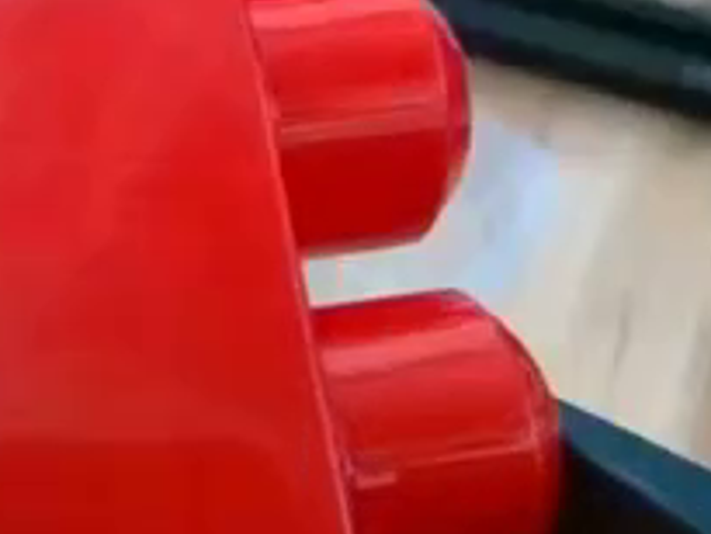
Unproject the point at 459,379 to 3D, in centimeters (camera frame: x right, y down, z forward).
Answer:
(0.8, 0.9, 9.2)

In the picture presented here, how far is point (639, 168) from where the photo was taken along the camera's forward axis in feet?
1.708

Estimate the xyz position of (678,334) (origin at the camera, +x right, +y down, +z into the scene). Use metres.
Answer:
(0.114, 0.025, 0.444)

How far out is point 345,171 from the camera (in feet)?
0.310

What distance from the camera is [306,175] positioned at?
9.4cm

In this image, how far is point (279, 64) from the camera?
0.092m

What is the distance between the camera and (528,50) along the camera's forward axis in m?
0.560

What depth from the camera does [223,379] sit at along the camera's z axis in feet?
0.269

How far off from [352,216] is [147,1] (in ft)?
0.082

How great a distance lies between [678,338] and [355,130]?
369mm

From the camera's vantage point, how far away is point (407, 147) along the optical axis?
95mm

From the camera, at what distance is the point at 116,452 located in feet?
0.260

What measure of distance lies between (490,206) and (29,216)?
0.413 metres

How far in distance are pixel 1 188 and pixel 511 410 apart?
0.141 ft

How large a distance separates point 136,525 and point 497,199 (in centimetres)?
42.2

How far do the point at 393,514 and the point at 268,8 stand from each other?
0.138ft

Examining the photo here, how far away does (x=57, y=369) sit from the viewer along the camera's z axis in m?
0.080

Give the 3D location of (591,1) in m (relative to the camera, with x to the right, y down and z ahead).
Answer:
(0.113, -0.133, 0.595)
